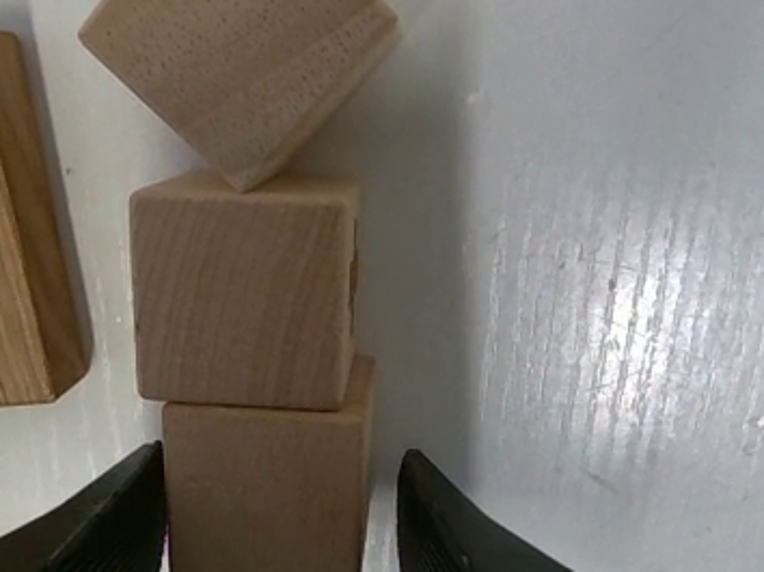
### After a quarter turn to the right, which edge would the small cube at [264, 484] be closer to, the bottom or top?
top

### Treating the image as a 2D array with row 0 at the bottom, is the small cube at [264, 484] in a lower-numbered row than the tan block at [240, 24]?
yes

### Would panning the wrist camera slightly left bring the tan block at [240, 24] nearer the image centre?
yes

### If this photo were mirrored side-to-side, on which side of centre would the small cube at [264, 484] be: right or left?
right

